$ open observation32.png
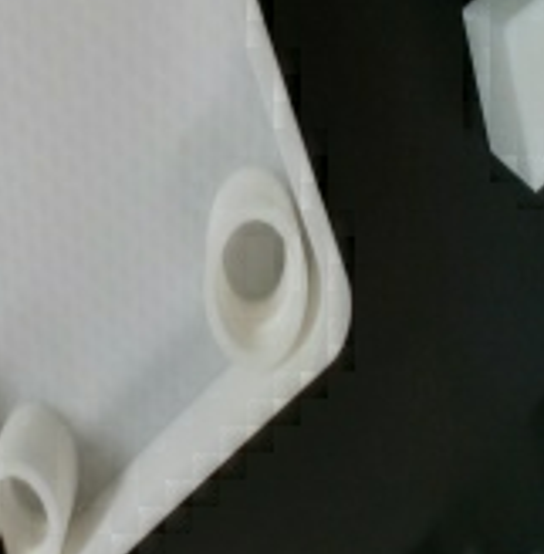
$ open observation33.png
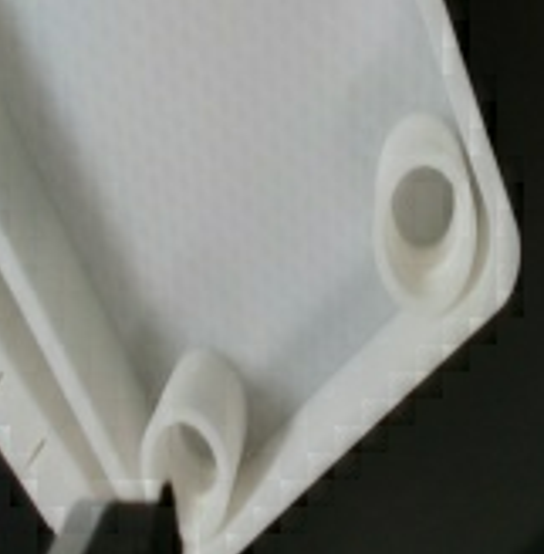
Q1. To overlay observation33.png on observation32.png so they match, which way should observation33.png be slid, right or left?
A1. left

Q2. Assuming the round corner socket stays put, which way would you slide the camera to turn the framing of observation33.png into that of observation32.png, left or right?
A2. right

